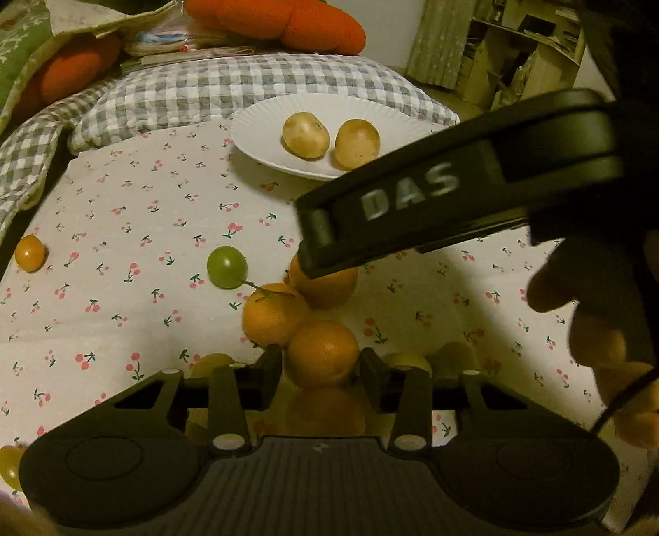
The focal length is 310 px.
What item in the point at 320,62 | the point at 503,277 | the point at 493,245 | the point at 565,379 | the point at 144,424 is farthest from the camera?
the point at 320,62

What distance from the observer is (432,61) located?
167.1 centimetres

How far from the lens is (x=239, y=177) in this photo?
27.8 cm

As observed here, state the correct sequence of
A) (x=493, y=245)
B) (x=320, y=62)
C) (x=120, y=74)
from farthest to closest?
(x=120, y=74) > (x=320, y=62) > (x=493, y=245)

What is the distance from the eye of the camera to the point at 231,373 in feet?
0.317

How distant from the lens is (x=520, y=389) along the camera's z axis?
0.168m

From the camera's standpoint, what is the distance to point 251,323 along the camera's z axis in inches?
6.35

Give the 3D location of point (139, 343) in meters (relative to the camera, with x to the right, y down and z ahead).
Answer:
(-0.114, 0.038, 0.167)

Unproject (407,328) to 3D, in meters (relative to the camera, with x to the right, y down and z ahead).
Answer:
(0.057, 0.029, 0.191)

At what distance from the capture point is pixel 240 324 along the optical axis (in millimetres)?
184

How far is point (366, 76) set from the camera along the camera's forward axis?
0.389 m

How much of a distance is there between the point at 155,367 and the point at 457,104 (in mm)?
2289

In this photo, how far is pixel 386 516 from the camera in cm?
4.0

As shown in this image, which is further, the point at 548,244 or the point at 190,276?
the point at 548,244

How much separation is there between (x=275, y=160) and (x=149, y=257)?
13.4 cm

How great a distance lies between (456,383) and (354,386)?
0.061m

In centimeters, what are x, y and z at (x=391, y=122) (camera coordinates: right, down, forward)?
(8.5, -18.9, 32.2)

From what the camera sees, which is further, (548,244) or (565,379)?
(548,244)

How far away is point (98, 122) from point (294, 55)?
32.8 cm

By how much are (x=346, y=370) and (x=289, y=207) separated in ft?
0.533

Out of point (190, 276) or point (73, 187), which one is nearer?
point (190, 276)

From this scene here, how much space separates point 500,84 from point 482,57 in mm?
317

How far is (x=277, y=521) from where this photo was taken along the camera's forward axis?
39 mm
